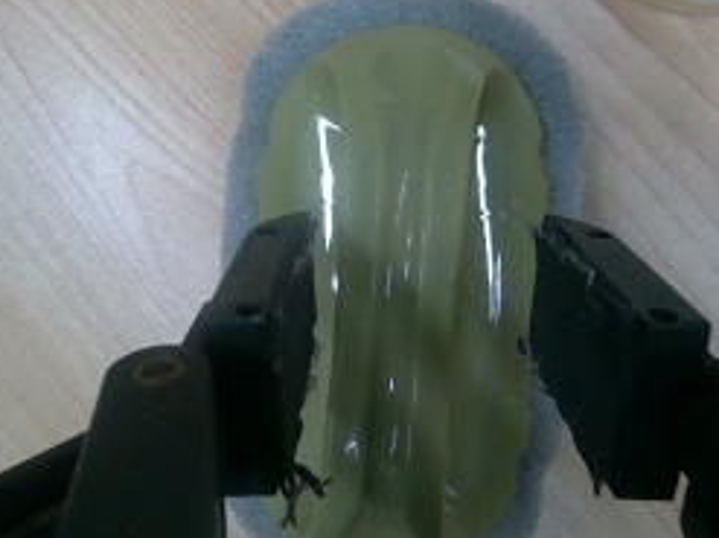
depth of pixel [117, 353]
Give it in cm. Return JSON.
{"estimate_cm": 16.7}
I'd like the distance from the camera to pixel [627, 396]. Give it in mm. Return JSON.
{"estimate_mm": 75}
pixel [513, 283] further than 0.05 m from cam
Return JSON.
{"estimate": true}
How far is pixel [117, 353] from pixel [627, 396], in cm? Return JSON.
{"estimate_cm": 13.2}
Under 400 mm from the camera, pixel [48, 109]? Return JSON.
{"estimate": true}
